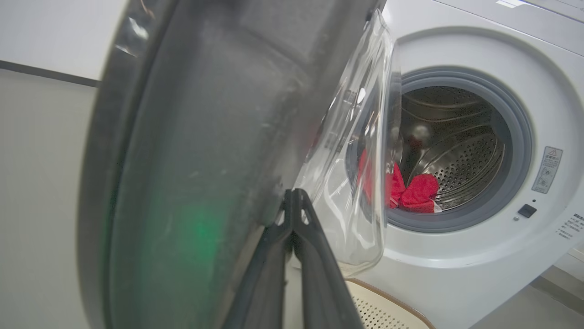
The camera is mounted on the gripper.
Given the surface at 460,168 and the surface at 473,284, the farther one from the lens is the surface at 460,168.
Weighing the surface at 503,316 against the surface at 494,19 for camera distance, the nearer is the surface at 494,19.
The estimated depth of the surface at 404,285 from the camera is 56.1 cm.
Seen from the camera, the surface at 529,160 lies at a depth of 38.8 cm.
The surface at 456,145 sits 71.8 cm from the camera.
